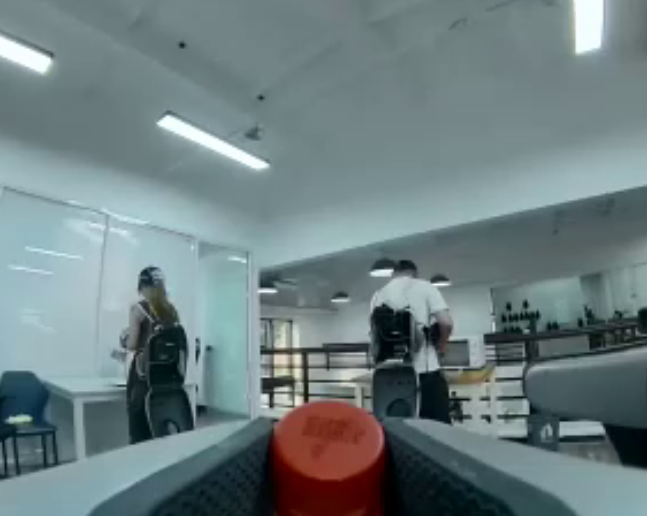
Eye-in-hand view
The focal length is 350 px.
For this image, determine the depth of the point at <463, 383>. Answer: 235 centimetres.
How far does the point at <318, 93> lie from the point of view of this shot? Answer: 361 centimetres.
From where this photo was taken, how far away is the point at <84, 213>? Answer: 300 centimetres.
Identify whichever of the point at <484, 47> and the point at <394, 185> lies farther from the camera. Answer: The point at <394, 185>.
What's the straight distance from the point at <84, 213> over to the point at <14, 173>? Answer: 75 centimetres.
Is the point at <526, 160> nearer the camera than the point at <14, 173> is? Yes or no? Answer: No.
